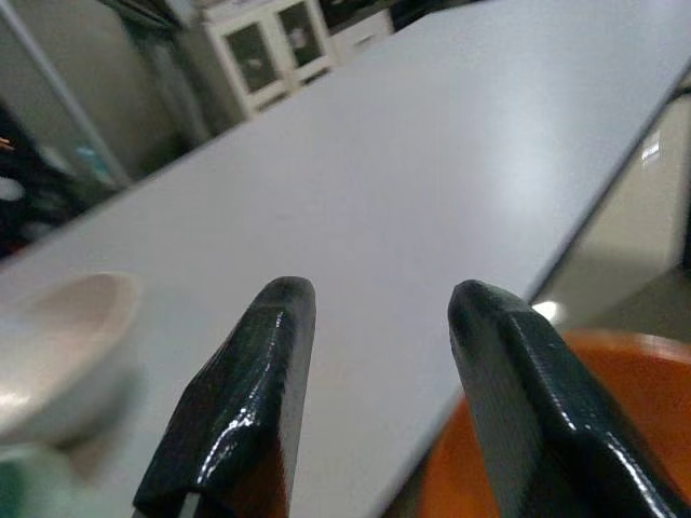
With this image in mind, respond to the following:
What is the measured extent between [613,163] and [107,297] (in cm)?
38.1

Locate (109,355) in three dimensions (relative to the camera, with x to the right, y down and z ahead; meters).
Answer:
(-0.134, 0.055, 0.245)

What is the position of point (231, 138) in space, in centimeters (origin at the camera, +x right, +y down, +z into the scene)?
(-21.9, -22.3, 82.7)

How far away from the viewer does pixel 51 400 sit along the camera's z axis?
0.22m

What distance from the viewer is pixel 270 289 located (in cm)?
8.9

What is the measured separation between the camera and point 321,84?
0.84 meters

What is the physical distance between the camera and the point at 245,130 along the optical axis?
2.719 feet

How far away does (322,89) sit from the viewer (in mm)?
823

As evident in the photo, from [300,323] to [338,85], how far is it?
791 millimetres

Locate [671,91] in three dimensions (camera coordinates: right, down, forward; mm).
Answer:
(273, -140, 369)

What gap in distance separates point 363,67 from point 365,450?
0.76 metres

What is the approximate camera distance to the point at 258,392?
0.06m

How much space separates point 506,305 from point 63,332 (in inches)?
13.71

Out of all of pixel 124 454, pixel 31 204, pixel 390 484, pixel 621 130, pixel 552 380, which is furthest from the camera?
pixel 31 204

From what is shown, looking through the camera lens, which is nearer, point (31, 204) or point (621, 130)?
point (621, 130)

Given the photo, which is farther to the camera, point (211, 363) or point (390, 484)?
point (390, 484)

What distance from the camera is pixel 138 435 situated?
261mm

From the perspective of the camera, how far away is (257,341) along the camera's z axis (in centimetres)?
6.9

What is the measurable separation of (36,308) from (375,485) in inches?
11.38

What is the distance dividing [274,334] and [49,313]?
0.34 m

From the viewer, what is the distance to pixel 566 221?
287 millimetres

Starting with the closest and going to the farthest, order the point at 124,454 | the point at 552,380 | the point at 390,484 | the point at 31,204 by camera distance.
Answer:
the point at 552,380
the point at 390,484
the point at 124,454
the point at 31,204

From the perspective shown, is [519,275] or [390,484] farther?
[519,275]
